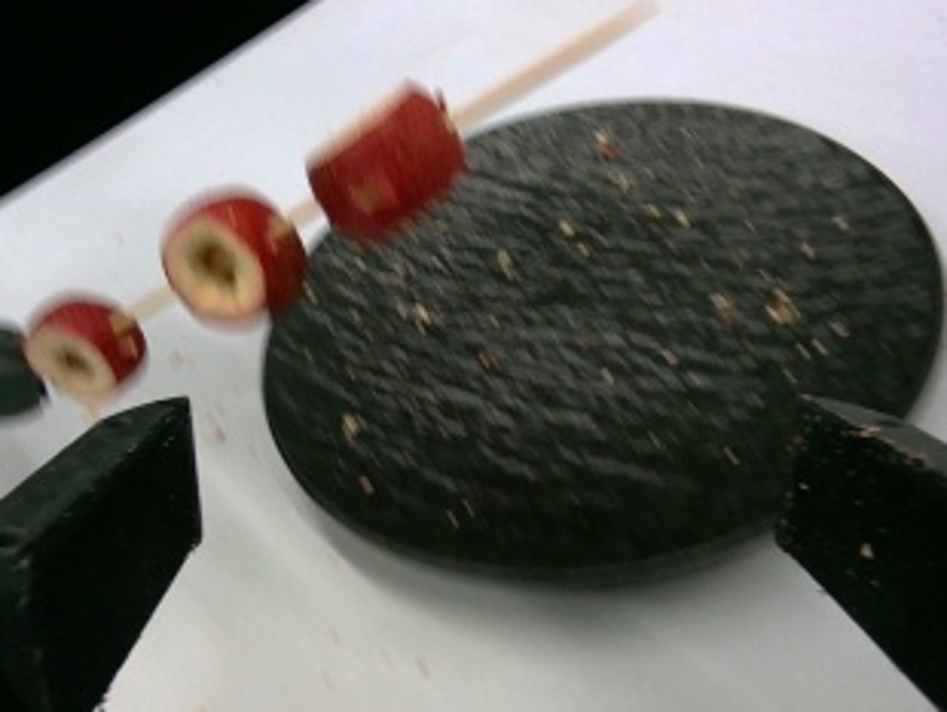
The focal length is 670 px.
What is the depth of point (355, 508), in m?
0.184
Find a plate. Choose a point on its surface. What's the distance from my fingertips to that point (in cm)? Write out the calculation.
Where the fingertips would meet: pixel (479, 405), depth ≈ 11.2 cm
Plate: pixel (694, 307), depth ≈ 20.8 cm
Forward = object depth - fingertip depth = 20.8 - 11.2 = 9.6 cm
Right of the fingertips ≈ 7.5 cm
Down from the fingertips ≈ -2.5 cm
Total distance = √(forward² + right² + down²) = √(9.6² + 7.5² + (-2.5)²) = 12.4 cm
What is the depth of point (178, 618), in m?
0.202
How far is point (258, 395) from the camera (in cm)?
25.8
